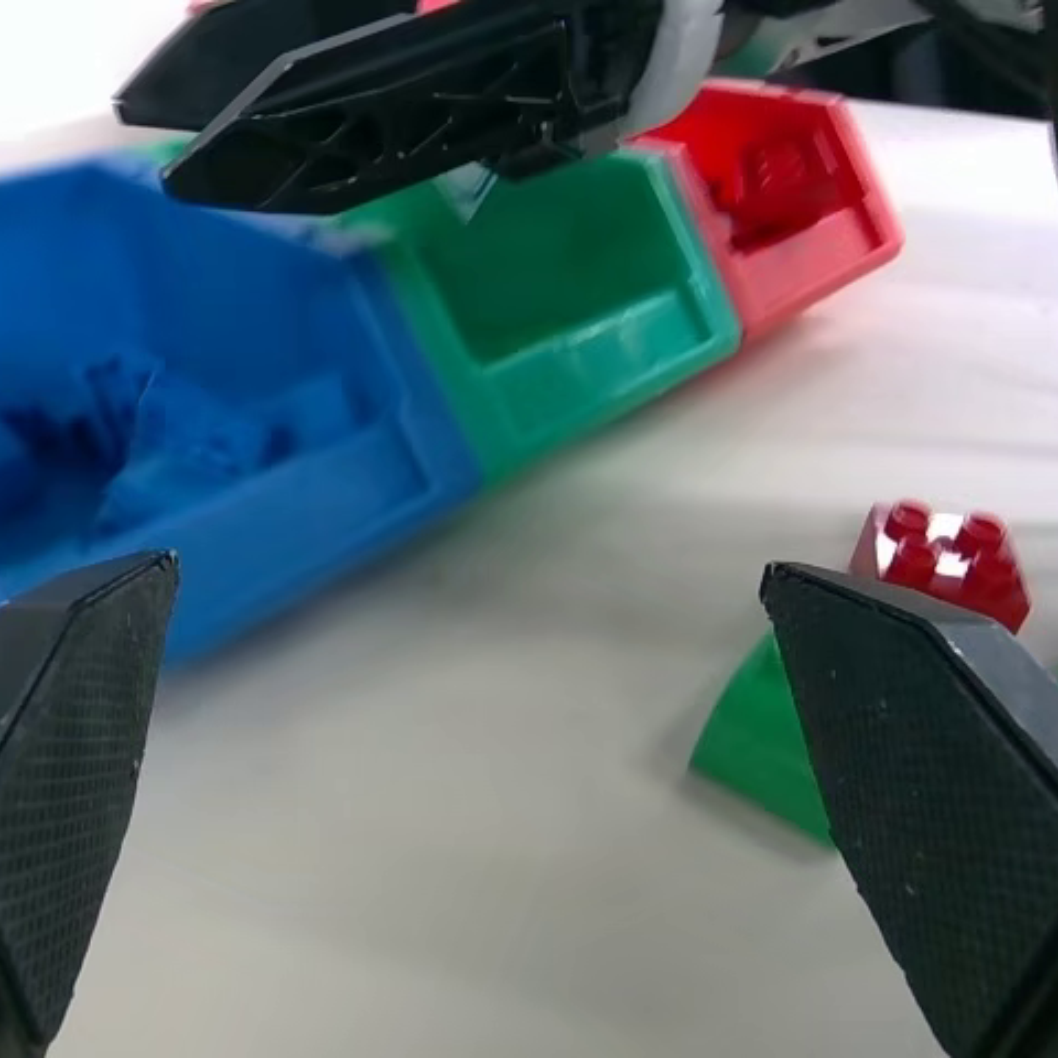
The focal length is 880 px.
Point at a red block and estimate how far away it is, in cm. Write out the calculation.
Position in the image: (957, 560)
Opposite edges: (867, 523), (1022, 580)
Apparent span = √((1022 - 867)² + (580 - 523)²) = 165 px
Physical span ≈ 3.8 cm
Depth = focal length · physical span / apparent span = 880 · 3.8 / 165 = 20.3 cm
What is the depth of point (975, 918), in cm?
6.6
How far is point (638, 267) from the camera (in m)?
0.293
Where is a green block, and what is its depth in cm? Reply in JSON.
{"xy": [635, 314], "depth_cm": 25.5}
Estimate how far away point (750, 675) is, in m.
0.178
